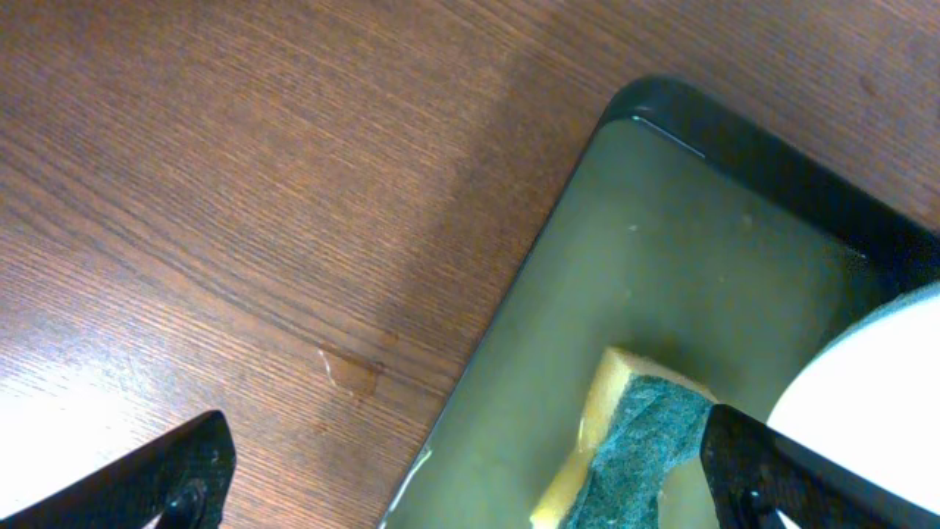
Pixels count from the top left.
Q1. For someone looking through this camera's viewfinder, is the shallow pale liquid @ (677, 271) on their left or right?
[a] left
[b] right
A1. [b]

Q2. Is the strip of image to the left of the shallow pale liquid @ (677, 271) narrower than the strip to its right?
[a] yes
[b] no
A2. [b]

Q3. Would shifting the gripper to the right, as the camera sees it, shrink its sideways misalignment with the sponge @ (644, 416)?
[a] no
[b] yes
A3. [b]

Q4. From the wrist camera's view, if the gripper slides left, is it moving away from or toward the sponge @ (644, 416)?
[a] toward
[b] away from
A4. [b]

